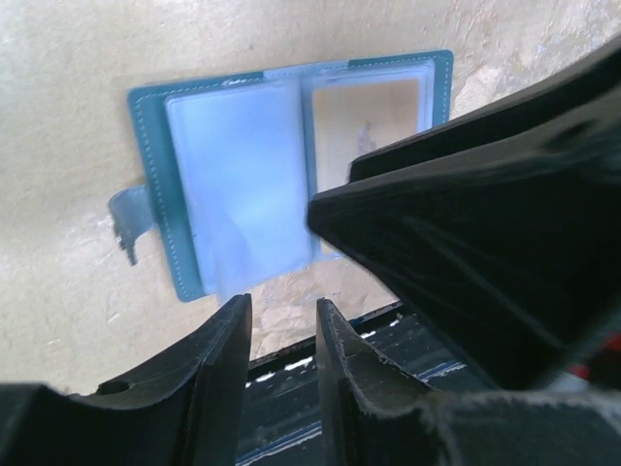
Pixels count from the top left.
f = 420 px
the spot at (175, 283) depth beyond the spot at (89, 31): 6 cm
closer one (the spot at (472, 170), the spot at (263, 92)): The spot at (472, 170)
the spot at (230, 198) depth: 20 cm
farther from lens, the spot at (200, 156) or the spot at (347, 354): The spot at (200, 156)
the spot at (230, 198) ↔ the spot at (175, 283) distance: 6 cm
